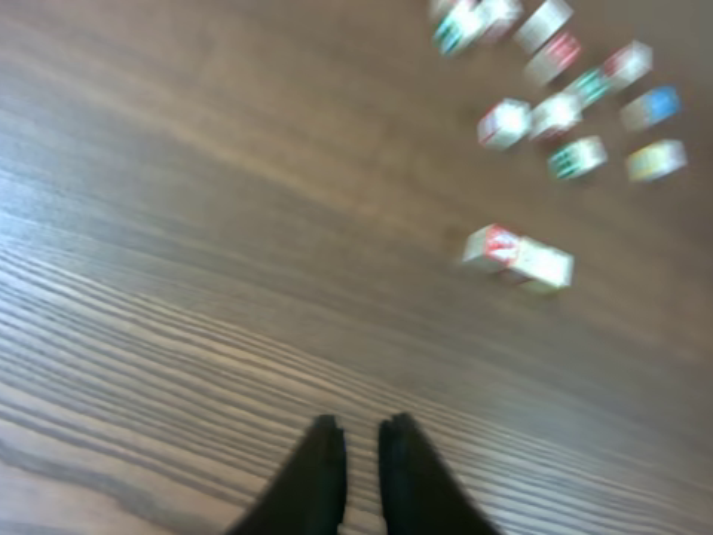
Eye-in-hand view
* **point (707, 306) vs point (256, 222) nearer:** Point (256, 222)
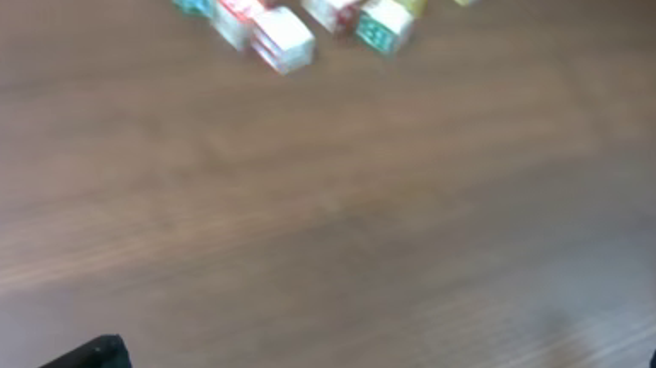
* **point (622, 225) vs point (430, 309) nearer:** Point (430, 309)
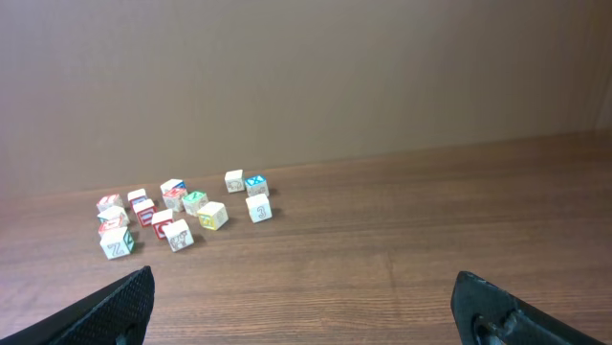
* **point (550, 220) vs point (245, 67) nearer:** Point (550, 220)
